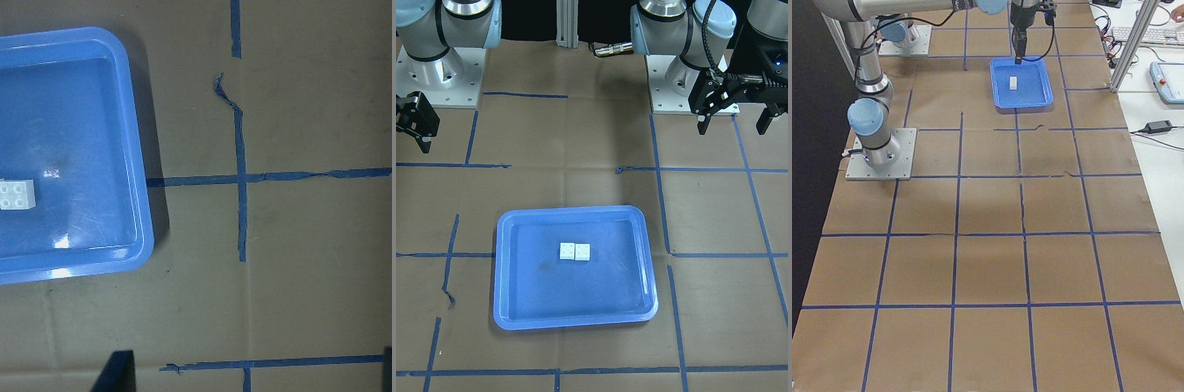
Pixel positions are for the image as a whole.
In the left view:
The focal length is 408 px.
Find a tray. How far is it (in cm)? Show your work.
Location: (30, 105)
Endpoints: (24, 35), (50, 279)
Size in pixels = √((50 − 24)² + (279 − 35)²) = 245 px
Actual size ≈ 26.5 cm
Depth = focal length × actual size ÷ size in pixels = 408 × 26.5 ÷ 245 = 44.1 cm
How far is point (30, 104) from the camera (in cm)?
46.1
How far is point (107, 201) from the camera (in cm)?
48.4
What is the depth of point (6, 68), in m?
0.45
